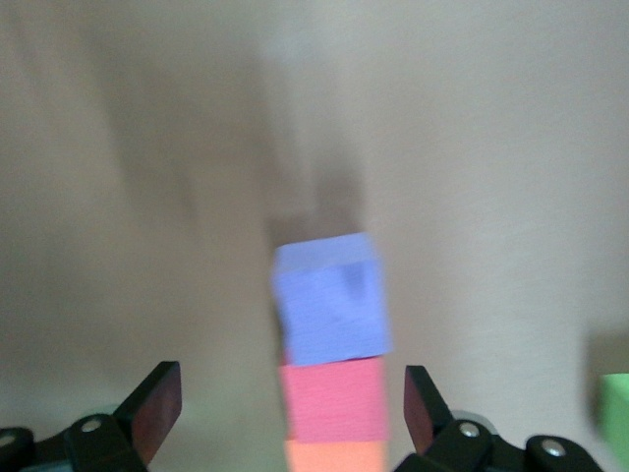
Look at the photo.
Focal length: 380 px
the orange block near 305,456 offset from the fingertips along pointing direction ... 3 inches
claw alignment to the orange block near 305,456 ... Right by 0 inches, down by 3 inches
fingertip plane to the light blue block near 328,284 ... 2 inches
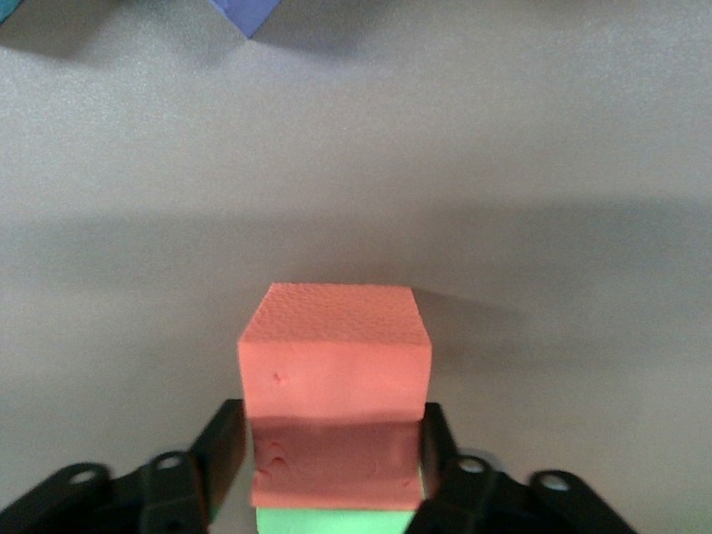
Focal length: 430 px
claw alignment to the purple block near 243,19 ... Left by 1 inch, up by 6 inches
